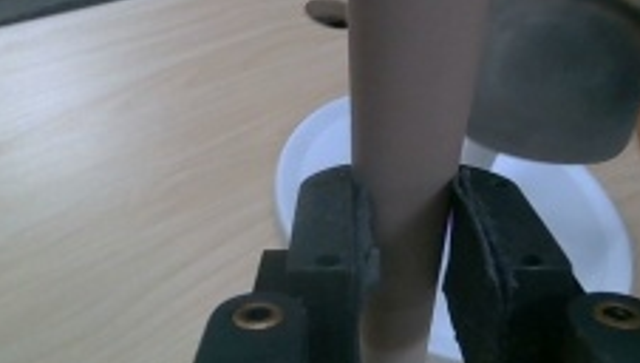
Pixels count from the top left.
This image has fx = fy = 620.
[request] Give me the range from the camera to the point at (412, 134).
[reply] 8.1 centimeters.
[request] Report the depth value at the point at (295, 154).
[reply] 35.0 centimeters.
[request] Depth of the point at (32, 112) minus depth of the point at (443, 49)?
[reply] 27.3 centimeters.
